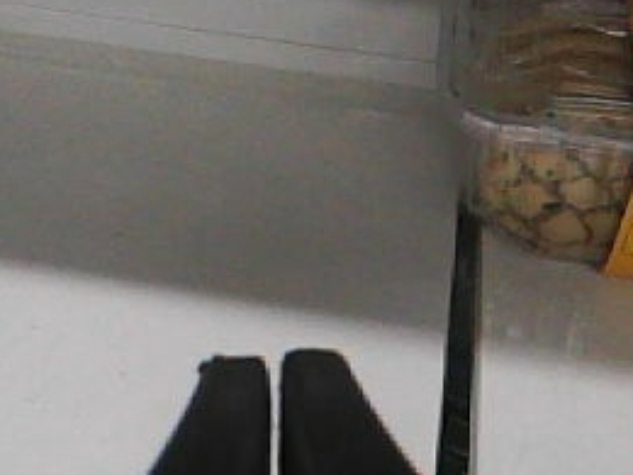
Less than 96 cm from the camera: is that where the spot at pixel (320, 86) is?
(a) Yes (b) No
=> (a) Yes
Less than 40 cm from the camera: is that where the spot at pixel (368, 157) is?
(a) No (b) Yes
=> (a) No
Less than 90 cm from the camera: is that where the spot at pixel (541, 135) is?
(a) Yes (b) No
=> (a) Yes
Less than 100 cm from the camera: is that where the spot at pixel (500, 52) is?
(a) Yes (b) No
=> (a) Yes
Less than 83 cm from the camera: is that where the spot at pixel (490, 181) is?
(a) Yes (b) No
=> (a) Yes
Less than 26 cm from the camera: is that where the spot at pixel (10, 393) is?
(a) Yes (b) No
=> (b) No
